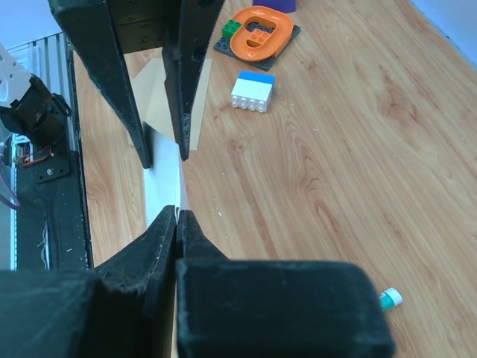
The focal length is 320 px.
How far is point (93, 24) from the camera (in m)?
0.132
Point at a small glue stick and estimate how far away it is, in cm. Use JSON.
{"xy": [390, 298], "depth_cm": 39.6}
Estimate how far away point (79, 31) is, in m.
0.134
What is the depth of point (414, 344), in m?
0.386
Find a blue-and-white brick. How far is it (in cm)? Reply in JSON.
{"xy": [253, 89], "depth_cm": 56.2}
